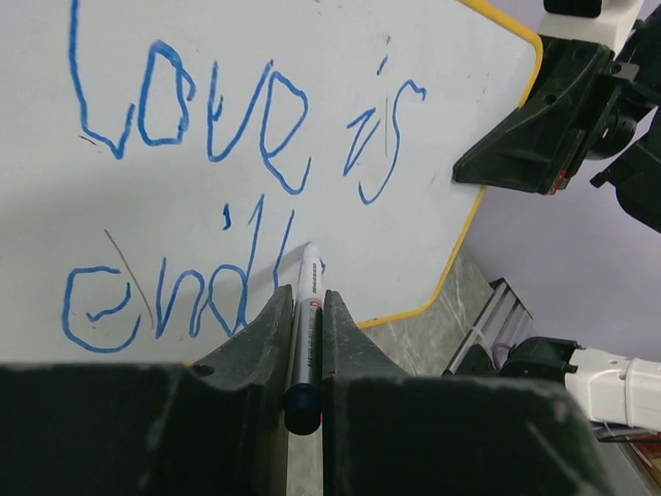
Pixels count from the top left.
If you flipped this picture across its horizontal axis, on which side of the marker at (304, 379) would the blue writing at (161, 49) be: right or left?
left
Along the camera's left-right direction, which way would the blue writing at (161, 49) have to move to get closer to the marker at (304, 379): right or left?
right
Would the test x > width / 2 evaluate to true for the whiteboard at (189, 140)?
no
